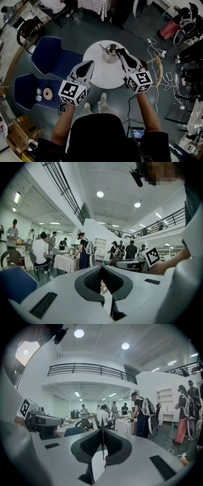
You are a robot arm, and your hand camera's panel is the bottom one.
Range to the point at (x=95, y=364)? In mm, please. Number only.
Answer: 2587
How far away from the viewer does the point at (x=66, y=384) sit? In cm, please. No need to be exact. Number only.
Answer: 261
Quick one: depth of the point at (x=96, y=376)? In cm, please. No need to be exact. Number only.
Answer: 238
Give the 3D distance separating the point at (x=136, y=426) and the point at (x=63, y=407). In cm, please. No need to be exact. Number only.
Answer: 674
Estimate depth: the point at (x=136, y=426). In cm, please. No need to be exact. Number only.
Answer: 125
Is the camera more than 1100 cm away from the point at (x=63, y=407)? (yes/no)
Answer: no
